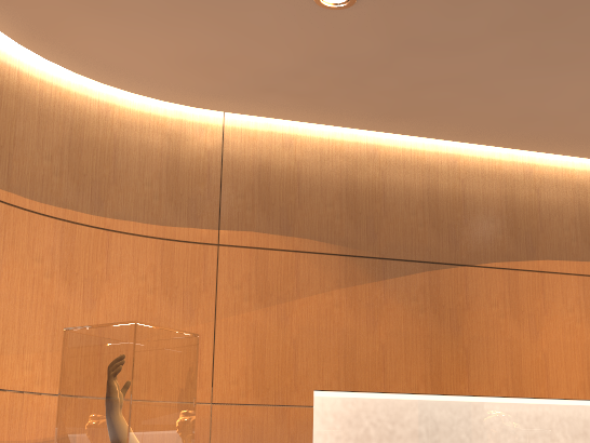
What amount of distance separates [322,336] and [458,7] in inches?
77.6

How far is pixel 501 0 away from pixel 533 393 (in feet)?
7.97

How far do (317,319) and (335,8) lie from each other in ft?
5.95

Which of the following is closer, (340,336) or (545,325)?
(340,336)

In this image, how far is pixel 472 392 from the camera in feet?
17.3

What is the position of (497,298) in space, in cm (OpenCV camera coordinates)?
(117, 45, 546)

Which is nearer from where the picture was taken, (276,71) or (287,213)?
(276,71)

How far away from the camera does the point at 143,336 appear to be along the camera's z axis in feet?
12.8

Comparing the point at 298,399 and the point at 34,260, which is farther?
the point at 298,399

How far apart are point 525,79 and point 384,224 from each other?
120 cm

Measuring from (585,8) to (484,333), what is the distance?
2.09 m

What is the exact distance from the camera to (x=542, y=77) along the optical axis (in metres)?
4.64

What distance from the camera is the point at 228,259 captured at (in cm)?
511

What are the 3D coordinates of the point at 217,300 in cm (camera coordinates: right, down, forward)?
(-40, 42, 504)

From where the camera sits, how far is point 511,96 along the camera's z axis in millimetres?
4884

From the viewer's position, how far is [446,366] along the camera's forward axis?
5274mm

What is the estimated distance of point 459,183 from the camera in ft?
18.3

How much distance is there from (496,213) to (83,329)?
2637 millimetres

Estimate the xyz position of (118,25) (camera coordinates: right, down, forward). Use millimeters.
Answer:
(-767, -856, 4282)

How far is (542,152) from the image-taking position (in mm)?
5680

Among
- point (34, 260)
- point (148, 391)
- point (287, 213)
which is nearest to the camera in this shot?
point (148, 391)

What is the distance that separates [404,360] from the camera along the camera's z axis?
522cm

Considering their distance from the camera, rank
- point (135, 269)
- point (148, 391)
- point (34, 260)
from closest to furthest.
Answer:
point (148, 391) < point (34, 260) < point (135, 269)
